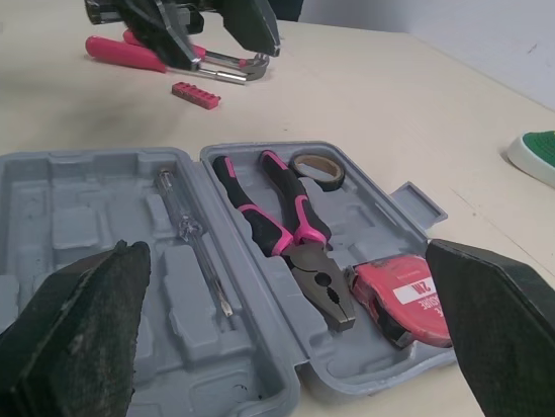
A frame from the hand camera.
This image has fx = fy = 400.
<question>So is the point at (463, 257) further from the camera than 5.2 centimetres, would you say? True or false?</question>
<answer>True.</answer>
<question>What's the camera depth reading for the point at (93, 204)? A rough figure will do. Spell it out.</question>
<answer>Twenty-three centimetres.</answer>
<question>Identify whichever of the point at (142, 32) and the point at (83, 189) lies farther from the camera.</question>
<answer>The point at (83, 189).</answer>
